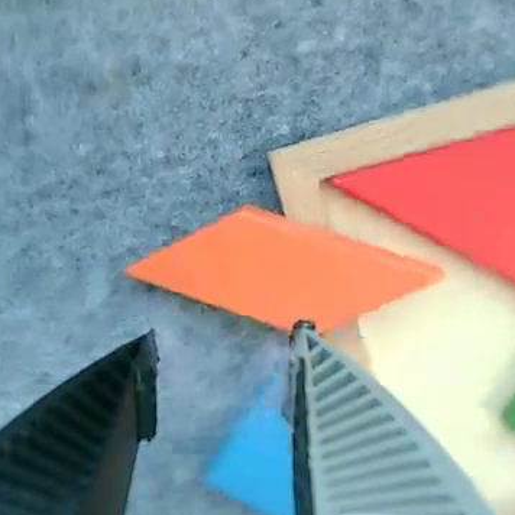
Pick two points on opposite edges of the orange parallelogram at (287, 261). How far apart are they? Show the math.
Physical size ≈ 2.6 cm
Endpoints: (267, 322), (300, 224)
Apparent size = √((300 - 267)² + (322 - 224)²) = 103 px
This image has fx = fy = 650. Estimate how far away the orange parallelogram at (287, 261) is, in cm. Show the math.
Depth = focal length · physical size / apparent size = 650 · 2.6 / 103 = 16.4 cm
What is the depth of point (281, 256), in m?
0.151
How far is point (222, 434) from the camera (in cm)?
17.5
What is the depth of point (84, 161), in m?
0.163
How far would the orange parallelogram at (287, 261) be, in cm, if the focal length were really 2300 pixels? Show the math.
Depth = focal length · physical size / apparent size = 2300 · 2.6 / 103 = 58.1 cm
